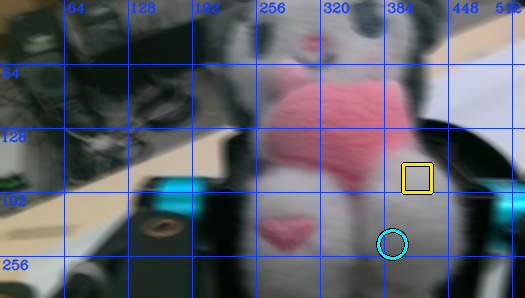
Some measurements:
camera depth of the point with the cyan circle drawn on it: 5.6 centimetres.
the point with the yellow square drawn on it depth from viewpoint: 5.9 centimetres.
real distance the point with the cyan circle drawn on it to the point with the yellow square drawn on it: 1.1 centimetres.
